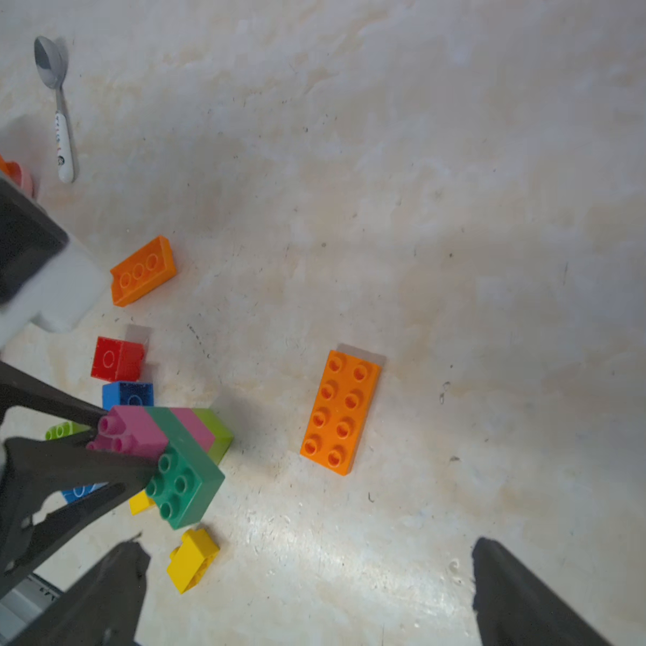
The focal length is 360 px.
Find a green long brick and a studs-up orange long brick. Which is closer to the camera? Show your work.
Green long brick: at (185, 483), depth ≈ 18.9 cm
Studs-up orange long brick: at (336, 420), depth ≈ 21.3 cm
Compare the depths: 18.9 < 21.3
Closer to the camera: green long brick
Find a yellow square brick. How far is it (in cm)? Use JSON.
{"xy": [192, 557], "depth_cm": 23.9}
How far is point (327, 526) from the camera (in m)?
0.218
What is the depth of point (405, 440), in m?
0.205
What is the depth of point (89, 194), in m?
0.361
